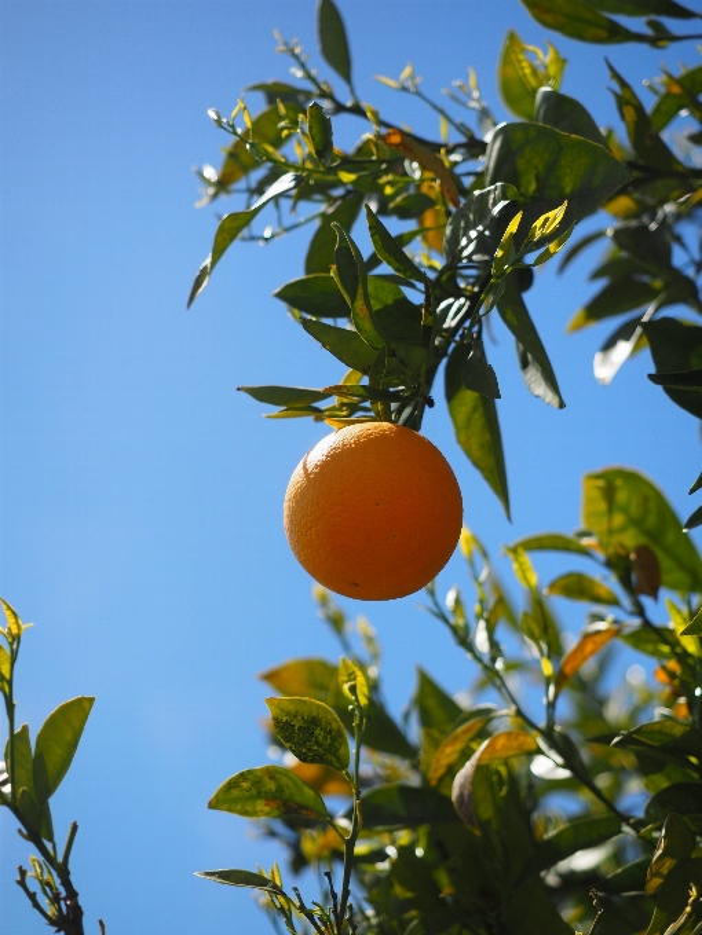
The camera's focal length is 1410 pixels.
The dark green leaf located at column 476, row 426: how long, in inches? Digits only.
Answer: 3.3
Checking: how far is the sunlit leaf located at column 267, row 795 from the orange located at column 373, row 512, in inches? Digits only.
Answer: 4.8
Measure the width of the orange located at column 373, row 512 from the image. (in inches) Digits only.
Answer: 2.9
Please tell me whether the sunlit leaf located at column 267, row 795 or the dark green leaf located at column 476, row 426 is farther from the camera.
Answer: dark green leaf
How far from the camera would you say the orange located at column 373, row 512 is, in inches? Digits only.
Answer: 22.4
